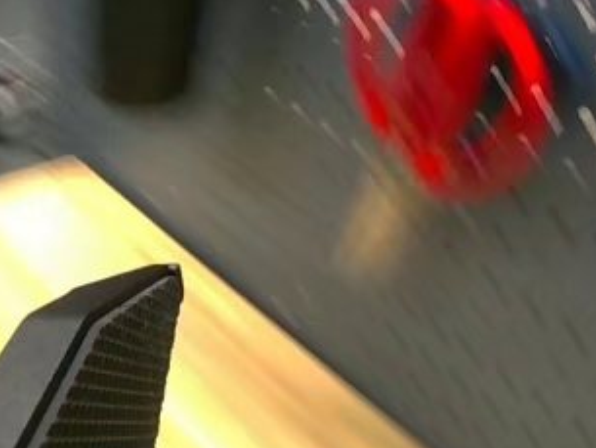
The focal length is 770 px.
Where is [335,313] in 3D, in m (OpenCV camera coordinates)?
(0.024, 0.055, 0.481)

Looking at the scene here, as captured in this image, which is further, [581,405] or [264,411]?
[264,411]

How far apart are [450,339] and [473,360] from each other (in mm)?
17

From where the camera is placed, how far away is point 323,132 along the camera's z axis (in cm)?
41.1

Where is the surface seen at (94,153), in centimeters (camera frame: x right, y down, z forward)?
(-17.0, -6.0, 66.6)

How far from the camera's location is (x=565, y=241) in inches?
12.24

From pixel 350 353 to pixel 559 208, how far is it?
0.211m

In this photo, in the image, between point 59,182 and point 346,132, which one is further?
point 59,182

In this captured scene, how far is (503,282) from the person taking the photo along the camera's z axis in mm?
355

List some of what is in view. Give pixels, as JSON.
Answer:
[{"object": "scissors", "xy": [450, 90]}]

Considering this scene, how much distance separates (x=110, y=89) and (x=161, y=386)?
1.093 feet

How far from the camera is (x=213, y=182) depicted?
1.734ft

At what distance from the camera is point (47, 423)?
0.068 meters

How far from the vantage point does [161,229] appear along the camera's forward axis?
0.625 m

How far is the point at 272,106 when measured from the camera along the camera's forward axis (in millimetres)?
437

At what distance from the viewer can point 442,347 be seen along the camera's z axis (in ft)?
1.363

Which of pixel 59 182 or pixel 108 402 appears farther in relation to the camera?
pixel 59 182

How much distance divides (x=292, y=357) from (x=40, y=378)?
44.7 centimetres
